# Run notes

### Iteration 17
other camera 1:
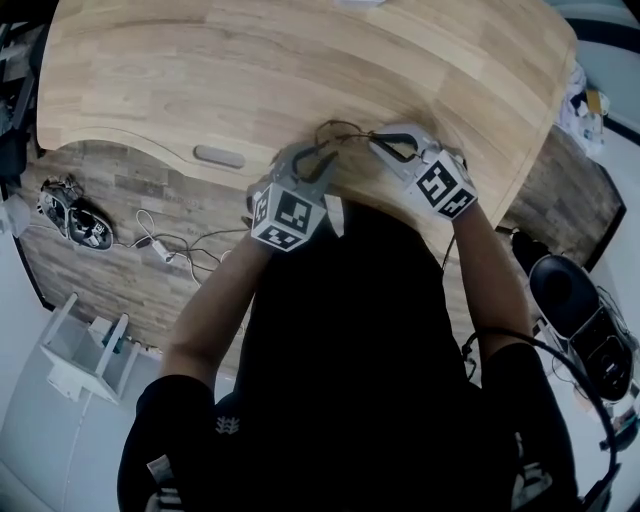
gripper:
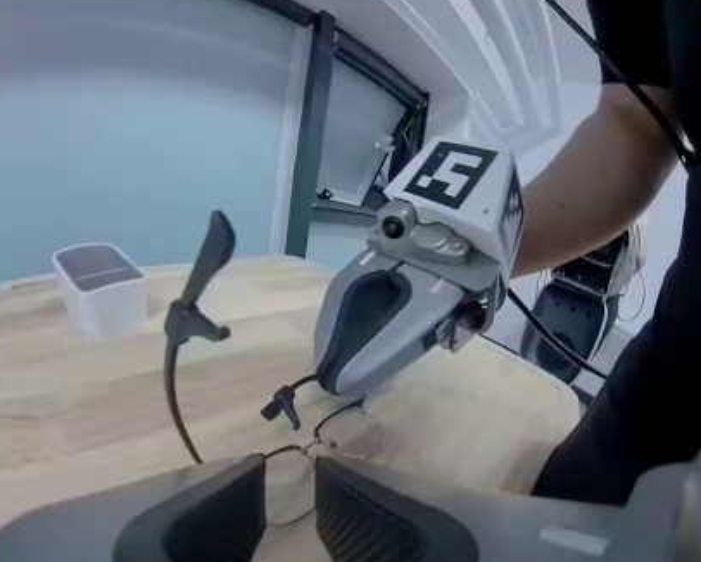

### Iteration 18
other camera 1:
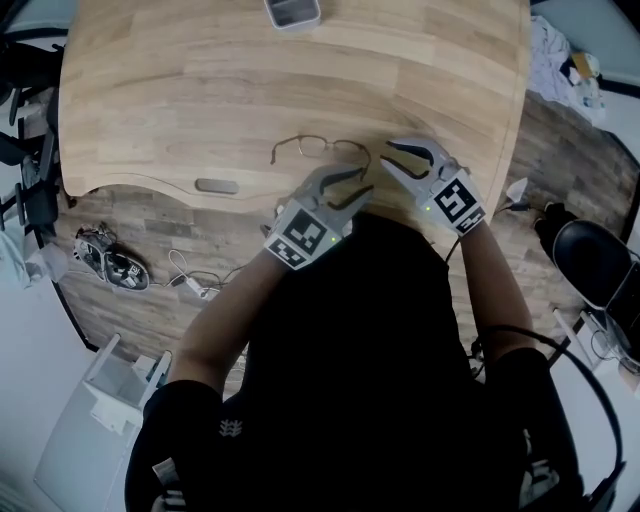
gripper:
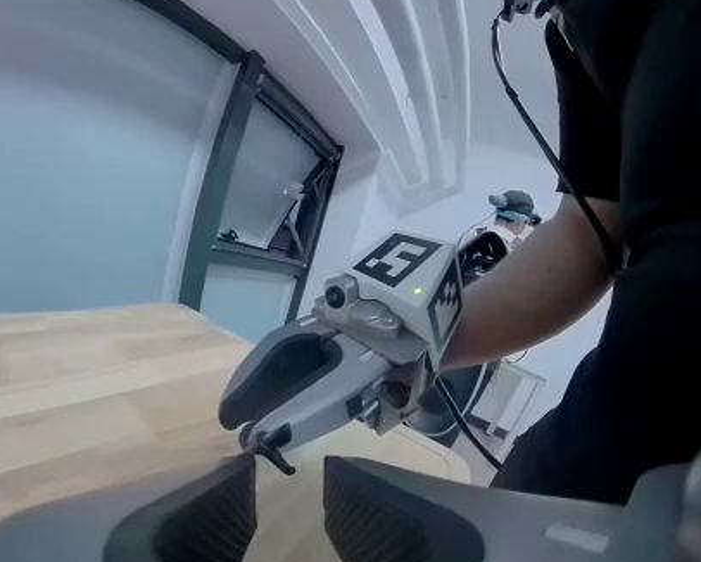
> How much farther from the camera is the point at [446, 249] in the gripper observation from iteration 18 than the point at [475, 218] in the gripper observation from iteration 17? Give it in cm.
3.3 cm
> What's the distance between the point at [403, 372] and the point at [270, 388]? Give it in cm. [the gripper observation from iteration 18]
approx. 9.8 cm
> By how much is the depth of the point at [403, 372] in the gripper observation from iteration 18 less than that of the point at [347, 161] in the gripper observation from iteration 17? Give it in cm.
154.5 cm
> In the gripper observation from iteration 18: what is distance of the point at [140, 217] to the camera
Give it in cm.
approx. 81.2 cm
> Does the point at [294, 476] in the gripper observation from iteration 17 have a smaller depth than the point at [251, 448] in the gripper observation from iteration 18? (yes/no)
no
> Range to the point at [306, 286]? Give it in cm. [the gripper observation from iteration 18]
approx. 196.2 cm
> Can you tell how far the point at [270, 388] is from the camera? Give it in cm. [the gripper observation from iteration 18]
approx. 17.7 cm
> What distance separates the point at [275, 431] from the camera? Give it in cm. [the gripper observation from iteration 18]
approx. 11.8 cm
